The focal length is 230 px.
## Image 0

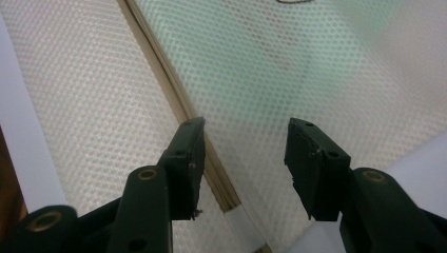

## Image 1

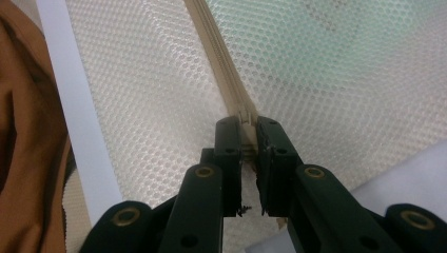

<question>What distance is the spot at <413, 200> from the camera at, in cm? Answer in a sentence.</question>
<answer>From the look of it, the spot at <413, 200> is 12.7 cm from the camera.</answer>
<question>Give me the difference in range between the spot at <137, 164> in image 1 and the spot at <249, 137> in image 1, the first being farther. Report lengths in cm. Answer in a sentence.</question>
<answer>The distance from the camera to the spot at <137, 164> in image 1 minus the distance to the spot at <249, 137> in image 1 comes out to 3.3 cm.</answer>
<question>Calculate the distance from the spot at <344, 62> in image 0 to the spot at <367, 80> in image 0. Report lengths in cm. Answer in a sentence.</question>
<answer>distance from the spot at <344, 62> in image 0 to the spot at <367, 80> in image 0 is roughly 2.0 cm</answer>
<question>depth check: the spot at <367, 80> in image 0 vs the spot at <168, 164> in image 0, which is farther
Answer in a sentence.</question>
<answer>Looking at the spot at <367, 80> in image 0 and the spot at <168, 164> in image 0, the one further back is the spot at <367, 80> in image 0.</answer>
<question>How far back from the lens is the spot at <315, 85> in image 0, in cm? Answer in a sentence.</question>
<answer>The spot at <315, 85> in image 0 has a depth from the camera of 15.8 cm.</answer>
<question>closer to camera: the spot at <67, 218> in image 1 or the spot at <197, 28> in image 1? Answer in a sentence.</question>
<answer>In the depth comparison of the spot at <67, 218> in image 1 and the spot at <197, 28> in image 1, the closer one is the spot at <197, 28> in image 1.</answer>
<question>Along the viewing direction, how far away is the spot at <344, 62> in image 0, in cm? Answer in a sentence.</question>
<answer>The spot at <344, 62> in image 0 is at a depth of 16.3 cm.</answer>
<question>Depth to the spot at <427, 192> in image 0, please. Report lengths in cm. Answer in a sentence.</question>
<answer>The estimated depth of the spot at <427, 192> in image 0 from the camera is 14.4 cm.</answer>
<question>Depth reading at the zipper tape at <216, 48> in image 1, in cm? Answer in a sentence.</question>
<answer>The z-distance from the camera to the zipper tape at <216, 48> in image 1 is 14.5 cm.</answer>
